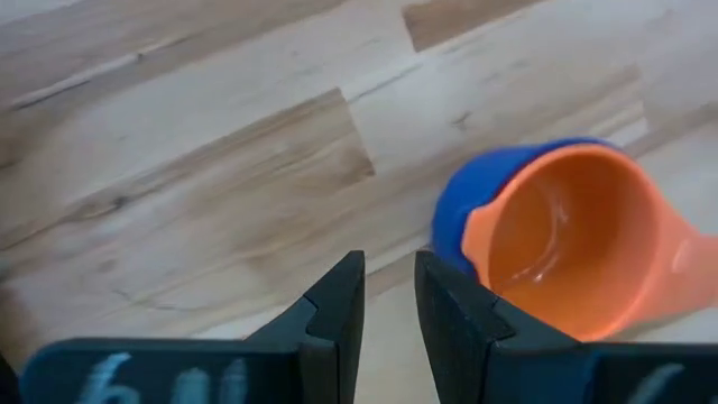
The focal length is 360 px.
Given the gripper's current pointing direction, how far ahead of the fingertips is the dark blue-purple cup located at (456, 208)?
around 39 mm
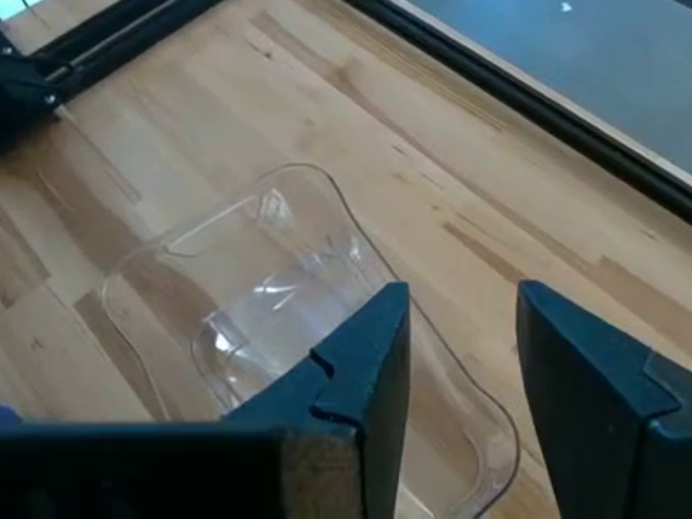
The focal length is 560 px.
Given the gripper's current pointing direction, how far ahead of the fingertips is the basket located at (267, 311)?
around 305 mm
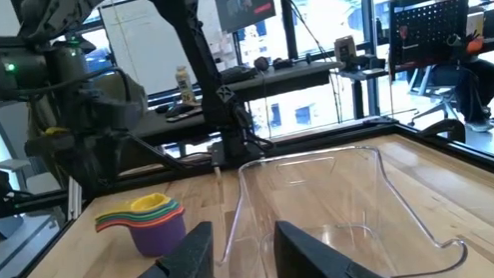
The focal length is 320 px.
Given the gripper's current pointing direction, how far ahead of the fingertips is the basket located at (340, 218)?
around 314 mm
